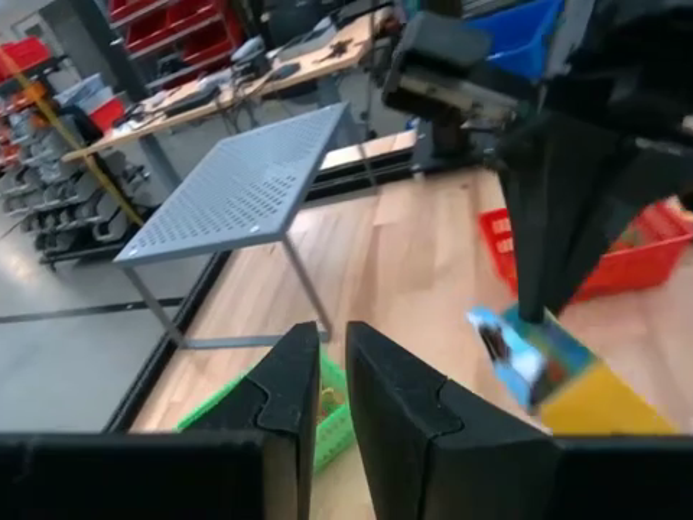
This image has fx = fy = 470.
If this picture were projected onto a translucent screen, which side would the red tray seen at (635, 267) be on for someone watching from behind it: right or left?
left
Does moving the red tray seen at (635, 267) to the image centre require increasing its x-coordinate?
no
